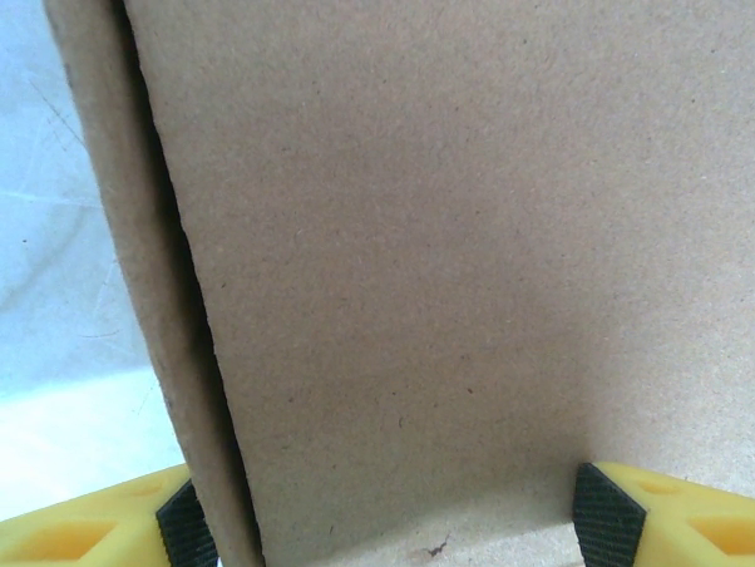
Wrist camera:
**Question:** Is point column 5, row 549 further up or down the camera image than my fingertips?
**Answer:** down

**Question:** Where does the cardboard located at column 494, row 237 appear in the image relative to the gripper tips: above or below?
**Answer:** above

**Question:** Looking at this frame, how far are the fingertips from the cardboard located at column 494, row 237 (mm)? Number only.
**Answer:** 51

